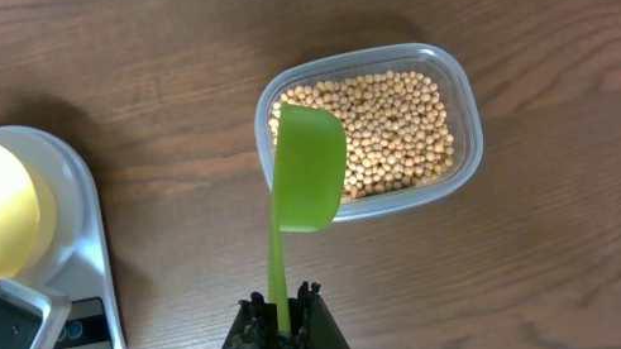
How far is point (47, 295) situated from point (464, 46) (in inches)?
15.54

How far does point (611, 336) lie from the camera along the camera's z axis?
0.374 m

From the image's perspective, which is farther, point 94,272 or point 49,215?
point 94,272

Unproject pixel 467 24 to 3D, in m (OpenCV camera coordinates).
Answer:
(0.145, -0.140, 0.403)

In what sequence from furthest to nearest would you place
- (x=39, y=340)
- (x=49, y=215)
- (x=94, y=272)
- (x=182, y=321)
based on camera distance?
(x=182, y=321) > (x=94, y=272) > (x=49, y=215) > (x=39, y=340)

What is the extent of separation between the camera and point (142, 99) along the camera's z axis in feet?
1.221

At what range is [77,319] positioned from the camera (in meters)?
0.324

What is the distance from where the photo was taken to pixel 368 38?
1.294ft

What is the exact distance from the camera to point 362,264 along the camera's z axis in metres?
0.367

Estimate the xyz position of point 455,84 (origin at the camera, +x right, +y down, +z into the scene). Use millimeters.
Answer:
(107, -67, 319)

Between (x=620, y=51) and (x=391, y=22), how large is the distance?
0.211m

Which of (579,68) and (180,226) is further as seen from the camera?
(579,68)

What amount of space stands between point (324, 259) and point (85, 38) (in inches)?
12.08

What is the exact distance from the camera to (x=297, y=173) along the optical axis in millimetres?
129

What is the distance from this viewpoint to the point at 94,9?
0.380 metres

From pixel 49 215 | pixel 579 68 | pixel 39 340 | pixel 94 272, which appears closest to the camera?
pixel 39 340

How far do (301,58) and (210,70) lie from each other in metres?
0.086

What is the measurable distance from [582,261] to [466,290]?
106mm

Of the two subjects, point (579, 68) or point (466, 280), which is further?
point (579, 68)

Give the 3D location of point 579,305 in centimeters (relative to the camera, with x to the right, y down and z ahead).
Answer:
(23.3, 11.5, 37.5)

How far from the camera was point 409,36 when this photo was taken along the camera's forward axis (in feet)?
1.304

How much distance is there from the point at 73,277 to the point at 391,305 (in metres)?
0.274

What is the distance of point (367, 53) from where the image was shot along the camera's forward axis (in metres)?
0.313
